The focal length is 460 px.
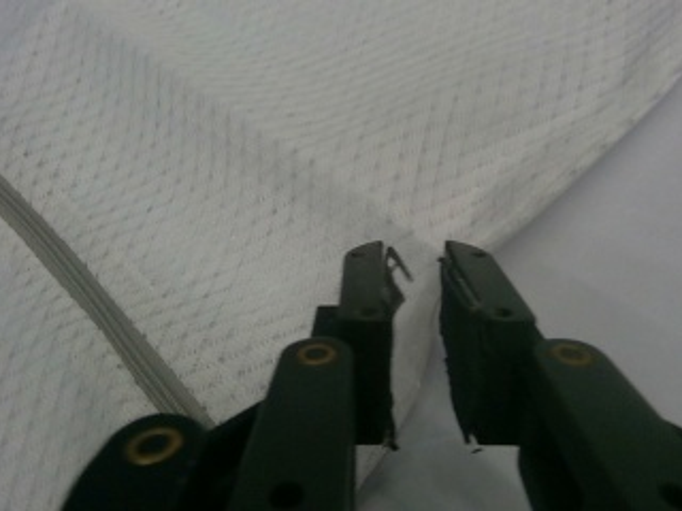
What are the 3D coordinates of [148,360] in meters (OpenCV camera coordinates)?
(-0.054, 0.030, 0.134)

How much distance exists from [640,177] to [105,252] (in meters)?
0.174

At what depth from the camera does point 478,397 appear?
73 millimetres

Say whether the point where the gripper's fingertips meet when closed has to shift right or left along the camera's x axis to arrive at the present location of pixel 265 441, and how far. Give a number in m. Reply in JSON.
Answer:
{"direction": "left", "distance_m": 0.026}

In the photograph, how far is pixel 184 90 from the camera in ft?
0.586

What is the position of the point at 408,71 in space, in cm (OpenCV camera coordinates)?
(2.5, -6.7, 16.6)

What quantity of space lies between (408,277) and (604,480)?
0.075 metres

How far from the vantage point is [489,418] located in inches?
2.86

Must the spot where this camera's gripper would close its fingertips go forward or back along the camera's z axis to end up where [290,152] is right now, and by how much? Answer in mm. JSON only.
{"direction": "forward", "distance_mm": 44}

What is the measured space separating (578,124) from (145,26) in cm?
17.5

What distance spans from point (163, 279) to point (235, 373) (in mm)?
43

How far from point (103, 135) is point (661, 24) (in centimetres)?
20.2

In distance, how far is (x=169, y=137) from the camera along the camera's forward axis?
176mm

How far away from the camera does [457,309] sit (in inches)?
3.34

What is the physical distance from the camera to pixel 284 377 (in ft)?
0.220

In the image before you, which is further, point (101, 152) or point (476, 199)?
point (101, 152)

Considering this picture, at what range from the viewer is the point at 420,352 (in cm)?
11.2

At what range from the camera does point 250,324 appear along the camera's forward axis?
0.134m

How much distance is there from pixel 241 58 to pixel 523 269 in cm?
13.6

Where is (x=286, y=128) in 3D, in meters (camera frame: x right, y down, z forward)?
(-0.019, -0.044, 0.164)

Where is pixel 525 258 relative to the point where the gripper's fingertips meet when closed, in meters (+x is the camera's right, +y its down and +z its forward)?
(0.036, -0.005, 0.017)

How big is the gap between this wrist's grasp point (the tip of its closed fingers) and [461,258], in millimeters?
22

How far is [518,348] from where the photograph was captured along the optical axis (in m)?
0.071
